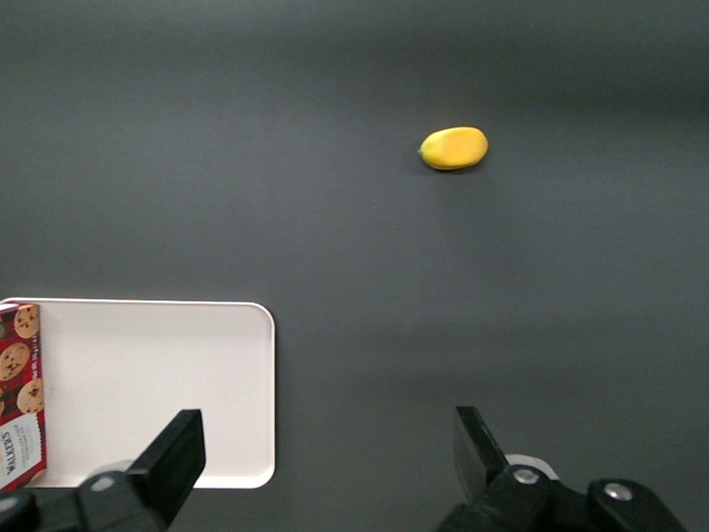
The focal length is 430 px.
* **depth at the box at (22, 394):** 21.9 in
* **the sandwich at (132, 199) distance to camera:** No sandwich visible
